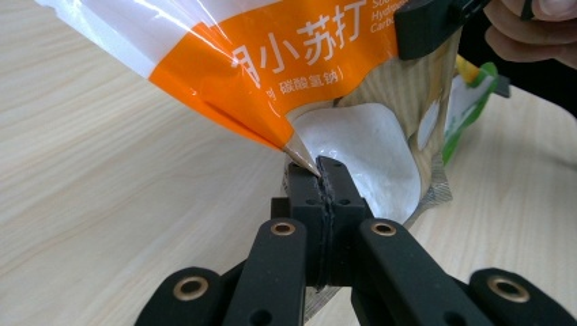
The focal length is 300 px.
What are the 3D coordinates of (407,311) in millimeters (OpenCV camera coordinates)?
(20, 25, 48)

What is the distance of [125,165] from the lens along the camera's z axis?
17.7 centimetres

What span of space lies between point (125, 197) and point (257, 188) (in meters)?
0.074

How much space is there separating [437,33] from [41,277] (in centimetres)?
19.6

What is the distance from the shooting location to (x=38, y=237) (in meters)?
0.142

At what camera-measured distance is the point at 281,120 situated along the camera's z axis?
8.5 cm

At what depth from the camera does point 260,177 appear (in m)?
0.189

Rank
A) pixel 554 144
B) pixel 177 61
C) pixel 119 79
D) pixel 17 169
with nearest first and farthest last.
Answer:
pixel 177 61 < pixel 17 169 < pixel 119 79 < pixel 554 144

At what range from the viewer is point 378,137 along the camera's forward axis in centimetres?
11.0

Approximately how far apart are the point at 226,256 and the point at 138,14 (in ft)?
0.397

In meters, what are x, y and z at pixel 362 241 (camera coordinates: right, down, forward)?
(0.017, 0.018, 0.068)

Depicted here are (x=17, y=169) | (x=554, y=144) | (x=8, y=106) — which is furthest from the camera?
(x=554, y=144)

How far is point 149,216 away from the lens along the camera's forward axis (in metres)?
0.159

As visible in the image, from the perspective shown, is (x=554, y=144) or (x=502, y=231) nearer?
(x=502, y=231)

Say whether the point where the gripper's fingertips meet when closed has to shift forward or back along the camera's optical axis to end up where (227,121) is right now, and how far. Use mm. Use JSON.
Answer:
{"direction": "back", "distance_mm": 37}

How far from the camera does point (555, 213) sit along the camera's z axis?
0.215 metres

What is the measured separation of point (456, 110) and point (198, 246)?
202mm

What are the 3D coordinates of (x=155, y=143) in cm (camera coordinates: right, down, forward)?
(-8.6, -1.3, 19.1)

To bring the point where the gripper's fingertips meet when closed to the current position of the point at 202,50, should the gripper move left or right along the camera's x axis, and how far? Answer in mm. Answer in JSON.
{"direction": "left", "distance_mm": 29}

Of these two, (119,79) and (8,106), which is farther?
(119,79)

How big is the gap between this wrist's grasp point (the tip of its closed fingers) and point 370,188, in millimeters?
23

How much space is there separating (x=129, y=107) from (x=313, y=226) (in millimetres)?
184

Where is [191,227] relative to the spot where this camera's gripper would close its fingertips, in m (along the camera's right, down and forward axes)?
(-0.062, 0.027, 0.045)

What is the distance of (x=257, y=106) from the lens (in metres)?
0.077

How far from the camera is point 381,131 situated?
0.109 meters

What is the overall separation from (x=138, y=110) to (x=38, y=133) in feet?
0.190

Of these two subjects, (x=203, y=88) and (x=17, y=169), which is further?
(x=17, y=169)
